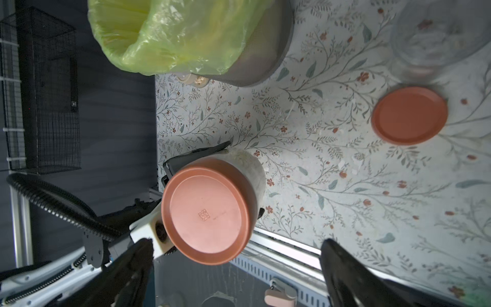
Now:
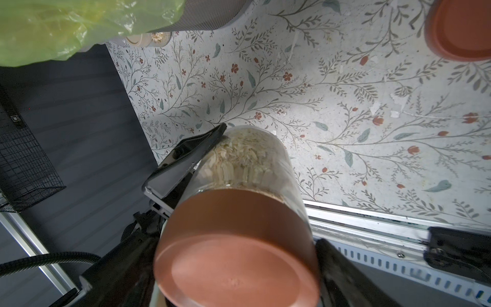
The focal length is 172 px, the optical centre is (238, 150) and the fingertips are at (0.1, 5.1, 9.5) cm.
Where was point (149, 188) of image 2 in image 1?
[168, 164]
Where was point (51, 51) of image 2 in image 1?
[153, 69]
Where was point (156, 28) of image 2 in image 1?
[210, 73]
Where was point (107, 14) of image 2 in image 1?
[190, 60]
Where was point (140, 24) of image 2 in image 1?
[204, 69]
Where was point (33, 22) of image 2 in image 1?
[157, 55]
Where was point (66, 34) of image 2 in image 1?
[165, 63]
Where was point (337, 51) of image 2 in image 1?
[319, 120]
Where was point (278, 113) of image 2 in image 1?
[272, 154]
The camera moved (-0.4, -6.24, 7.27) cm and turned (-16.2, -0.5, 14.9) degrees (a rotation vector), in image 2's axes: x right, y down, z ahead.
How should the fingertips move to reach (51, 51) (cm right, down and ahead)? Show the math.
Match in image 1: (153, 69)
Lens distortion: small
Corrected for the turn = (153, 69) rotated by (16.2, 0.5, -14.9) degrees = (112, 31)
Disparity in x = 112 - 51 = 61 px
Pixels from centre = 112 - 238 = -126 px
Depth = (focal length · move right - pixels from centre · move ahead) / disparity = (172 · (-0.4) - (-126) · 7.27) / 61 = (-68.8 - (-916.02)) / 61 = 847.22 / 61 = 13.9 cm
Right of the camera ≈ -15.1 cm
Down from the camera ≈ -7.5 cm
Offset = (right, down, depth) - fingertips = (-15.1, -7.5, 13.9) - (0.1, 5.1, 9.5) = (-15.2, -12.6, 4.4) cm
If I closed now, would that point be between the fingertips? no
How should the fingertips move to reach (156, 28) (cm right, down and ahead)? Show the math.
Match in image 1: (210, 73)
Lens distortion: small, but non-square pixels can throw off triangulation
Depth by eye ≈ 14.5 cm
Right of the camera ≈ -6.9 cm
Down from the camera ≈ -9.6 cm
Offset = (right, down, depth) - fingertips = (-6.9, -9.6, 14.5) - (0.1, 5.1, 9.5) = (-7.0, -14.7, 5.0) cm
If I closed now, would that point be between the fingertips? no
